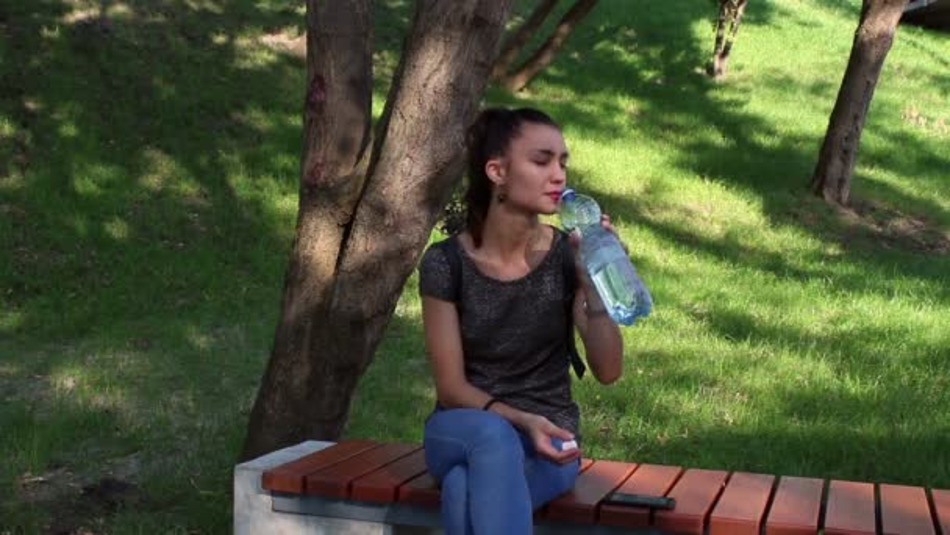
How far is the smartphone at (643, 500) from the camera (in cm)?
385.6
